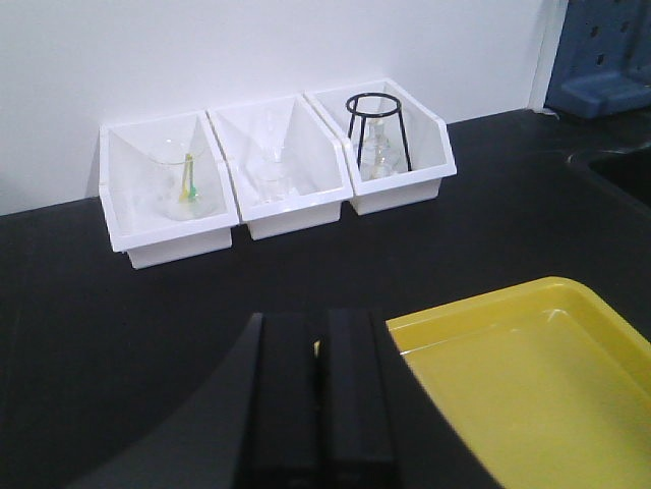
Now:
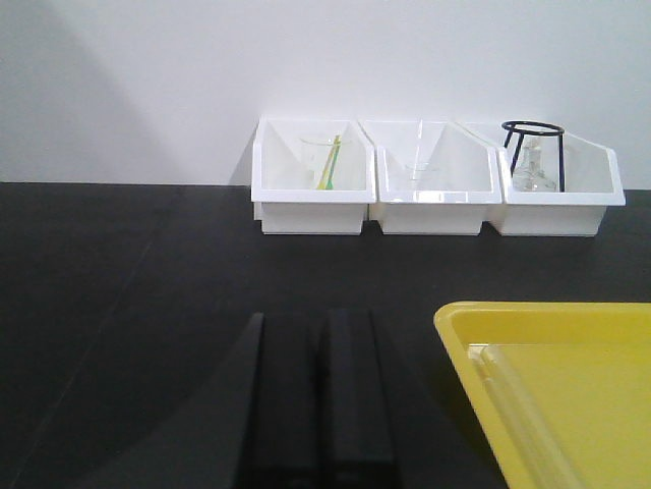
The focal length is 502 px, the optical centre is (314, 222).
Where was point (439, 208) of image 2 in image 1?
[299, 212]
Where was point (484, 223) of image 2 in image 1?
[343, 204]
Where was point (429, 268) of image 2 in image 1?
[298, 279]
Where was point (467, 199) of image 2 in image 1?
[322, 199]
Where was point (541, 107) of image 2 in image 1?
[381, 64]
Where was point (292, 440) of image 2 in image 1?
on the gripper
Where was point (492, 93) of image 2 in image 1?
[334, 59]
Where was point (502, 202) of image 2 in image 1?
[354, 195]
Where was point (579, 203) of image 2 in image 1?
[418, 180]
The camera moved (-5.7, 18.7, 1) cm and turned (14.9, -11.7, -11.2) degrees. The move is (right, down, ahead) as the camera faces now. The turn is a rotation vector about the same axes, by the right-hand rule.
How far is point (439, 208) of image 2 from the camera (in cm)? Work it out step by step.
Match in image 1: (299, 212)
Lens distortion: small
Without the rotation = (299, 212) rotated by (-14.9, 11.7, 11.2) degrees = (393, 353)
Parallax in y = 353 - 208 = 145 px
Pixels from centre = 353 - 222 = 131 px
Depth = (focal length × move down - pixels from centre × move ahead) / parallax = (502 × 18.7 - 131 × 1) / 145 = (9387.4 - 131) / 145 = 9256.4 / 145 = 63.8 cm
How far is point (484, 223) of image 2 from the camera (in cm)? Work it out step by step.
Match in image 1: (343, 204)
Lens distortion: small
Without the rotation = (343, 204) rotated by (-14.9, 11.7, 11.2) degrees = (441, 355)
Parallax in y = 355 - 223 = 132 px
Pixels from centre = 355 - 222 = 133 px
Depth = (focal length × move down - pixels from centre × move ahead) / parallax = (502 × 18.7 - 133 × 1) / 132 = (9387.4 - 133) / 132 = 9254.4 / 132 = 70.1 cm
